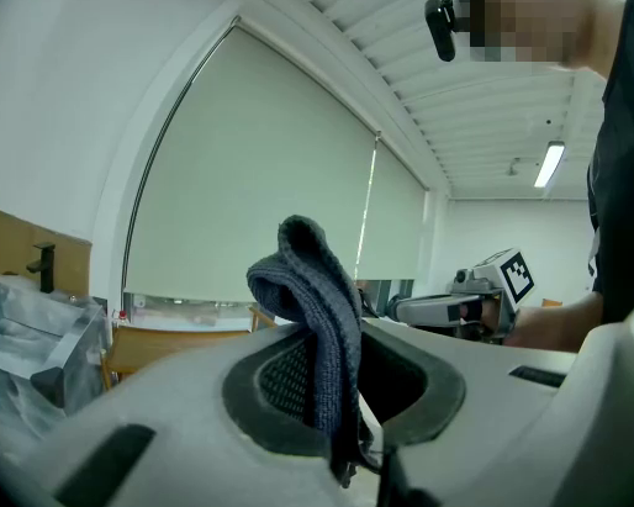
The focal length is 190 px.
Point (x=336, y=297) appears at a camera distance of 8 cm.
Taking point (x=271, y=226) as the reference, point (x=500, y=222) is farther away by 137 cm.
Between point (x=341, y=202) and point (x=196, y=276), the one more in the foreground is point (x=196, y=276).
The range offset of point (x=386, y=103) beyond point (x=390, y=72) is 27 cm.
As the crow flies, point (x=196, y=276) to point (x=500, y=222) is 457 cm.
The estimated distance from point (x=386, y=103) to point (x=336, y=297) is 234 cm.
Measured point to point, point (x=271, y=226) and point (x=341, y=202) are 70 cm apart.
